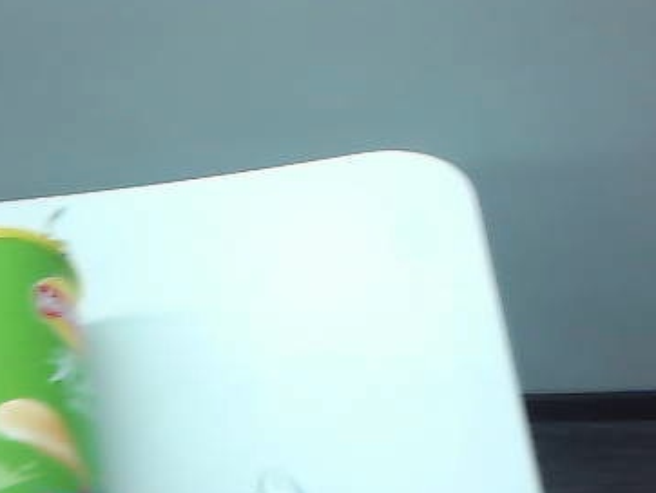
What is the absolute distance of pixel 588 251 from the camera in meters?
0.930

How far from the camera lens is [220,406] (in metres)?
0.351

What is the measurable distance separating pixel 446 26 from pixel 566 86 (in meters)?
0.136

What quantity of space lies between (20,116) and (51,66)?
71 millimetres

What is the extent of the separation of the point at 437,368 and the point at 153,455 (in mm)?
124

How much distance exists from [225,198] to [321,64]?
1.175ft

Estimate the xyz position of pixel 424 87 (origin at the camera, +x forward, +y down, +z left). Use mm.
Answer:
(801, -155, -95)

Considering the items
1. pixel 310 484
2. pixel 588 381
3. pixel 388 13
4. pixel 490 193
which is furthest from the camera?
pixel 588 381

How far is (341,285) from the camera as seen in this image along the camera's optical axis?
0.403 metres

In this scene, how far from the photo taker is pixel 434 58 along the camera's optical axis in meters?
0.782

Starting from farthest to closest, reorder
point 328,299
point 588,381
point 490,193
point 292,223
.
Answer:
1. point 588,381
2. point 490,193
3. point 292,223
4. point 328,299

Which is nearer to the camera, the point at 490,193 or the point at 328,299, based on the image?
the point at 328,299

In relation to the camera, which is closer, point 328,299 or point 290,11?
point 328,299

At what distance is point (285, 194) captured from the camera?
0.464 meters

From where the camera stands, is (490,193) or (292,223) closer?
(292,223)

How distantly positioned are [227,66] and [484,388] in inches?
20.71

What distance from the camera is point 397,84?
0.801m

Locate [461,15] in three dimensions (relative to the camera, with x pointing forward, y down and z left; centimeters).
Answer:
(75.3, -21.2, -12.2)

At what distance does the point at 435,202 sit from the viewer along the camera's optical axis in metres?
0.447

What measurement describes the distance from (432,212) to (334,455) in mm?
160

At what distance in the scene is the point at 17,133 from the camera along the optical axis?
841 millimetres

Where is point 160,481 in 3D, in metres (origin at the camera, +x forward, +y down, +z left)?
(0.326, 0.092, 0.066)

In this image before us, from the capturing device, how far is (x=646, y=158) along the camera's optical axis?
84.9 cm
